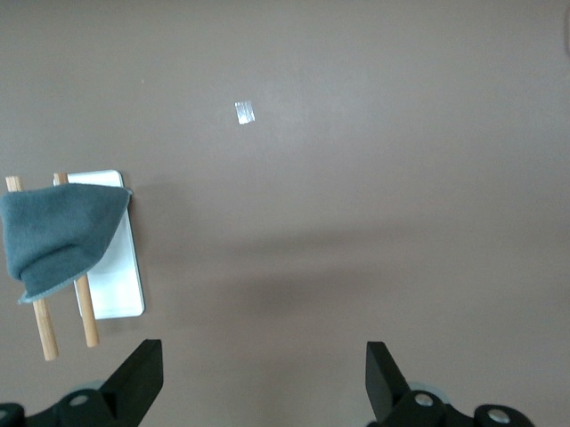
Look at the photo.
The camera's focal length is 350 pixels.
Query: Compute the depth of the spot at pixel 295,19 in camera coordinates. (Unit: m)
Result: The spot at pixel 295,19 sits about 0.507 m away.
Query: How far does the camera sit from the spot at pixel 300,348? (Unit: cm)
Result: The camera is 58.4 cm from the spot at pixel 300,348.
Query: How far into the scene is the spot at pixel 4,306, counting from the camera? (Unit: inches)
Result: It's about 23.0 in away.
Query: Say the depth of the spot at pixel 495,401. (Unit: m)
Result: 0.591 m.
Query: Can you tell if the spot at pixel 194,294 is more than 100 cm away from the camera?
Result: no
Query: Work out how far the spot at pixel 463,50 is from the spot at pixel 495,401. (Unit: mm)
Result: Roughly 582 mm.
